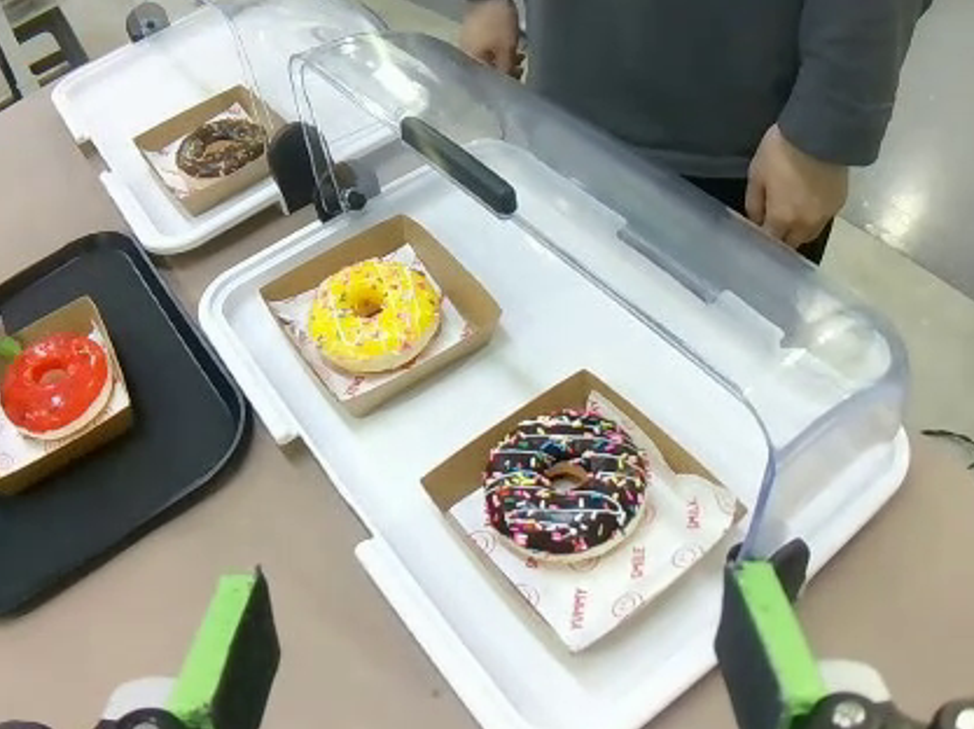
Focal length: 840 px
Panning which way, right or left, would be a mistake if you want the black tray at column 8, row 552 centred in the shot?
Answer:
right
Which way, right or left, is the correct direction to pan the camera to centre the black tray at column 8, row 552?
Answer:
left
